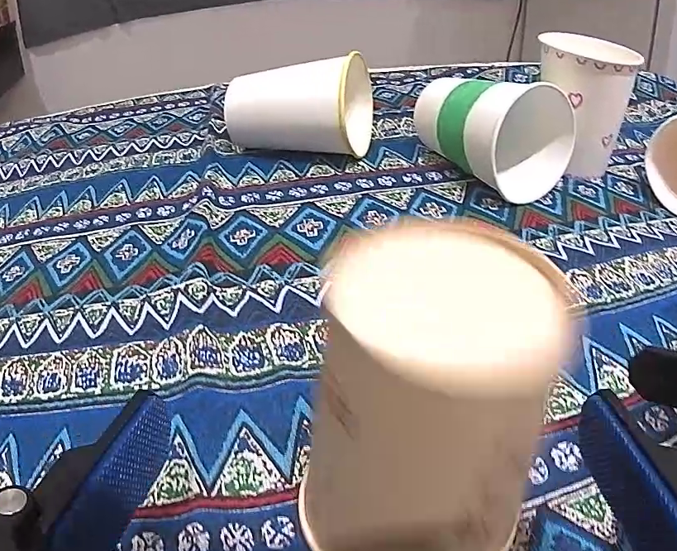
the yellow-rimmed cup located at <304, 117> depth from viewpoint: 311 mm
the spot at pixel <239, 238> → the heart-print cup located at <592, 101> length: 231 mm
the spot at pixel <609, 69> range from camera: 261 mm
depth to the tan cup located at <430, 415>: 88 mm
Euclidean distance the spot at pixel <609, 69> to the spot at pixel <132, 86>: 1061 mm
the spot at pixel <560, 449> depth from viewpoint: 161 mm
more remote of the spot at pixel <178, 548> and the patterned tablecloth located at <43, 251>: the patterned tablecloth located at <43, 251>
nearest pick (the heart-print cup located at <592, 101>, the spot at pixel <379, 135>): the heart-print cup located at <592, 101>
